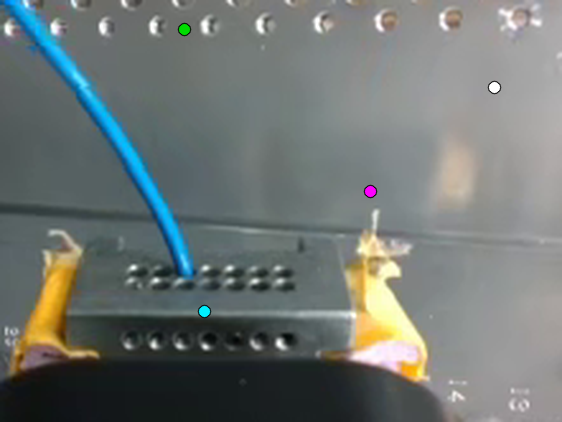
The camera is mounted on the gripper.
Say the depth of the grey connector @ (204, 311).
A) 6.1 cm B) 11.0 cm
B
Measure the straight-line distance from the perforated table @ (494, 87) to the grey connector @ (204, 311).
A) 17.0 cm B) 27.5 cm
A
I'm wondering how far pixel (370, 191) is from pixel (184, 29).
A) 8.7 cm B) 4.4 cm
A
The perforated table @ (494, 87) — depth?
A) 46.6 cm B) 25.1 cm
B
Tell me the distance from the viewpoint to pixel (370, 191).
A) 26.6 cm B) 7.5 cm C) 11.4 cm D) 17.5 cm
A
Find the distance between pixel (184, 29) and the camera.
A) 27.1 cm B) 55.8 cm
A
